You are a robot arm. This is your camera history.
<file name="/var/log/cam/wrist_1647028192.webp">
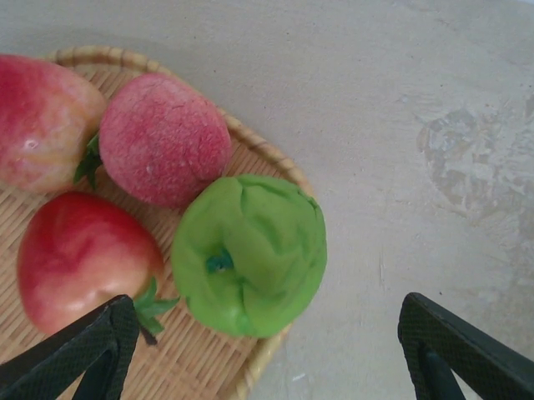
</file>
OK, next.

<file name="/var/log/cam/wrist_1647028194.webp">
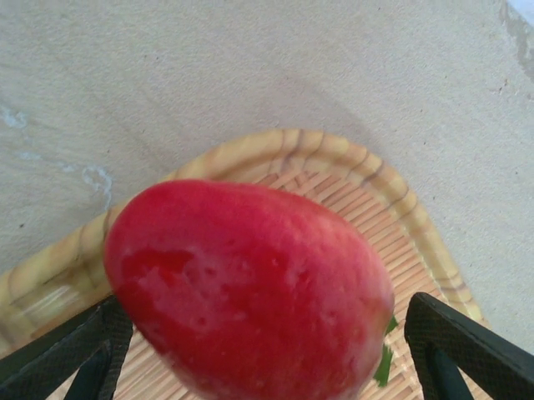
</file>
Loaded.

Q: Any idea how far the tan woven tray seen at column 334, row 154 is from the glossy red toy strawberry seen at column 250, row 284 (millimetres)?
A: 65 mm.
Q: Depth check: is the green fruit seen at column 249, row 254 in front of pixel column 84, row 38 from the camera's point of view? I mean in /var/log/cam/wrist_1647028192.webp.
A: Yes.
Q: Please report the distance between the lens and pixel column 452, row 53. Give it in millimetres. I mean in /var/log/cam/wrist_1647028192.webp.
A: 253 mm.
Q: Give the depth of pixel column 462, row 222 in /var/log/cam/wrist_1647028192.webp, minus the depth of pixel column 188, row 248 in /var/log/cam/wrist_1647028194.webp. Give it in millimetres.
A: 160 mm.
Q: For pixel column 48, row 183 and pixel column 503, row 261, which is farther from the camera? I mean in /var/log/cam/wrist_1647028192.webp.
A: Pixel column 503, row 261.
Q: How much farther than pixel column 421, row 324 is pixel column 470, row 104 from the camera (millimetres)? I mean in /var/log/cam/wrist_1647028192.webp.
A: 165 mm.
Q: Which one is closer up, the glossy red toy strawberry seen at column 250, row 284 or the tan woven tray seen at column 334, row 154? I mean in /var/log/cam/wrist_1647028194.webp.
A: The glossy red toy strawberry.
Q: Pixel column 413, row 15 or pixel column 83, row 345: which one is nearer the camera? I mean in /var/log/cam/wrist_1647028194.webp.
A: Pixel column 83, row 345.
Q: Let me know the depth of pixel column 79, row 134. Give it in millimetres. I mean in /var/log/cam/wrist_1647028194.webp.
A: 111 mm.
